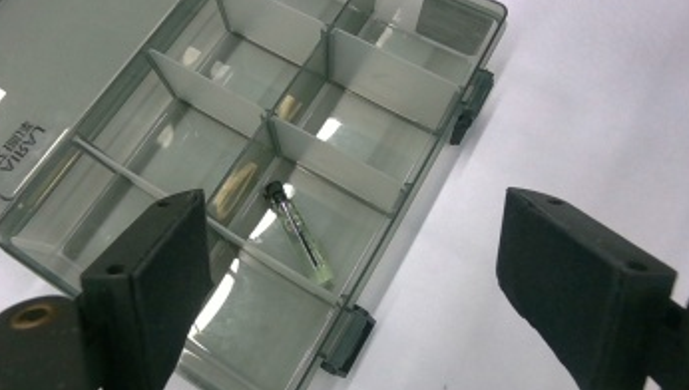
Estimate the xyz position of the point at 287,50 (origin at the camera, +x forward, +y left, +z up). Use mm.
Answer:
(214, 29, 73)

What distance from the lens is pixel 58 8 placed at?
0.738 ft

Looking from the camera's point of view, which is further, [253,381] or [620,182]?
[620,182]

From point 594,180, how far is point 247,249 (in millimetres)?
162

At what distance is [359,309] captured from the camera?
16.1 cm

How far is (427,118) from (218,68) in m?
0.110

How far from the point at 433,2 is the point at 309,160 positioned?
94mm

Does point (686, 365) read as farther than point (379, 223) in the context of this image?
No

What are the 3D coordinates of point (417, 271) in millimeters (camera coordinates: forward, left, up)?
(194, -32, -34)

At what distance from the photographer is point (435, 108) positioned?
7.58 inches

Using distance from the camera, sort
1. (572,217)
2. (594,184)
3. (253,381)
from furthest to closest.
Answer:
(594,184), (253,381), (572,217)

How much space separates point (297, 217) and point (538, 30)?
16.0cm

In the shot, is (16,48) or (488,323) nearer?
(488,323)

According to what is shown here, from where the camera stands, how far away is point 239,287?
0.622ft

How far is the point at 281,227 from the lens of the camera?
0.197 meters

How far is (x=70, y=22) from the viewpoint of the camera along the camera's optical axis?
0.223 m

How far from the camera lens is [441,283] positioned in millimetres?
193

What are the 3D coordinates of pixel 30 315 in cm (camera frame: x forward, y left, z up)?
(6.1, 4.6, -1.8)

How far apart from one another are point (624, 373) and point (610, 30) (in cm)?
21.7

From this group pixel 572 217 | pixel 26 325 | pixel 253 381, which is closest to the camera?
pixel 26 325

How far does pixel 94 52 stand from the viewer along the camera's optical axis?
217 mm

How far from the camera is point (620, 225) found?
20.2 centimetres

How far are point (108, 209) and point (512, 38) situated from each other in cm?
22.1
